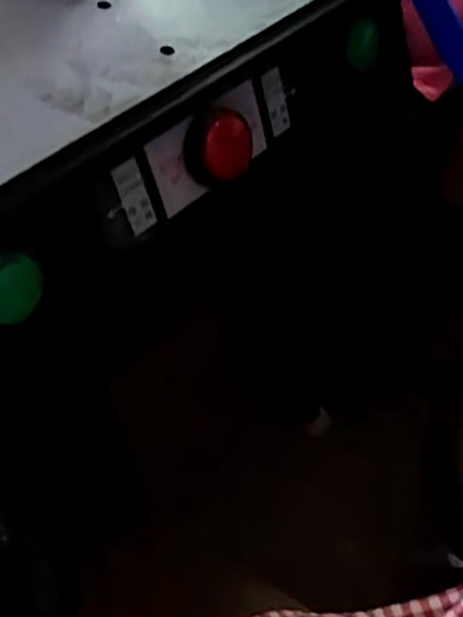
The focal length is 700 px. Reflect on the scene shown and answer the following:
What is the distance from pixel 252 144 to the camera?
16.24 inches

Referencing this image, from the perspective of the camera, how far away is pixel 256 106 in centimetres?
41.6

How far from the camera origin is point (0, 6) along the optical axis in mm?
380

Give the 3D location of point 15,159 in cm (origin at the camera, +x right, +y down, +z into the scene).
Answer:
(-9.9, -6.9, 32.0)

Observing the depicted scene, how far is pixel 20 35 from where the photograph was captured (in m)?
0.369

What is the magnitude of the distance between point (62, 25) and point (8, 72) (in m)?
0.047

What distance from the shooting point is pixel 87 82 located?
354mm

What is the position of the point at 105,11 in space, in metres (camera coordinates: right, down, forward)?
(-0.070, -0.166, 0.386)

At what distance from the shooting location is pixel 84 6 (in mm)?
388

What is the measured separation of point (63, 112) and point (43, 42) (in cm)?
5.5

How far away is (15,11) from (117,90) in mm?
85

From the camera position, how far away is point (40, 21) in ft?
1.241

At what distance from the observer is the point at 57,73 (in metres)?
0.355

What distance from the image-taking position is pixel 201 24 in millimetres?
395

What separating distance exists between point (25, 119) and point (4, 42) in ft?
0.193

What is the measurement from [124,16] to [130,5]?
0.041 feet

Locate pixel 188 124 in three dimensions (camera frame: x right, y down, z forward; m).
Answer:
(-0.024, -0.101, 0.381)
